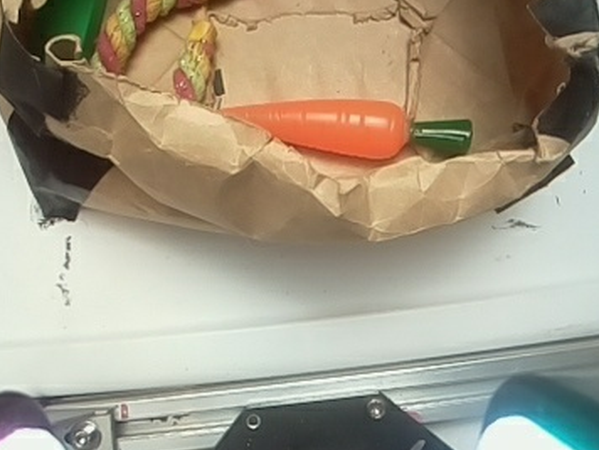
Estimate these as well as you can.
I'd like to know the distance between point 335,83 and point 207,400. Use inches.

~7.3 in

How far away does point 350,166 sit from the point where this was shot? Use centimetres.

Roughly 29.3 cm from the viewpoint.

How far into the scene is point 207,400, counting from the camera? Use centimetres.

It's 29.8 cm away.

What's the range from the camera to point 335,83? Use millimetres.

Approximately 302 mm.

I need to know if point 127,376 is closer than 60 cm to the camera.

Yes

